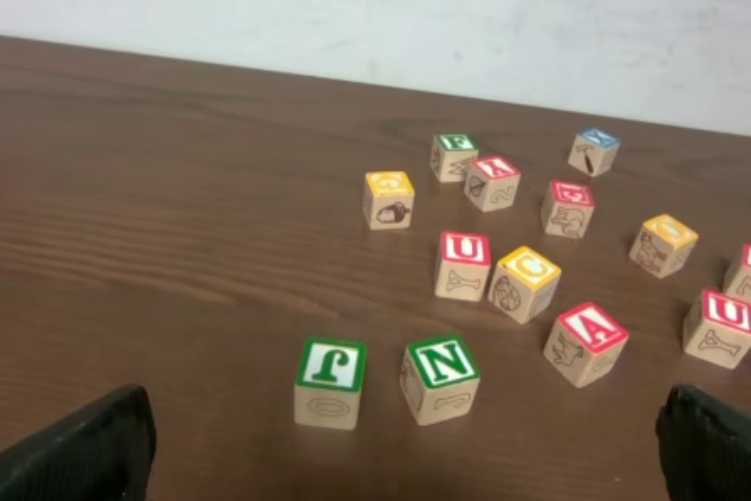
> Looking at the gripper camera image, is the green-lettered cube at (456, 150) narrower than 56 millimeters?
yes
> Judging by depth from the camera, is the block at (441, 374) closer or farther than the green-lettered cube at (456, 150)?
closer
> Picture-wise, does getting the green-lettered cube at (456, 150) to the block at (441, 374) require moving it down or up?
down
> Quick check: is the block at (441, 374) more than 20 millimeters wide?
yes
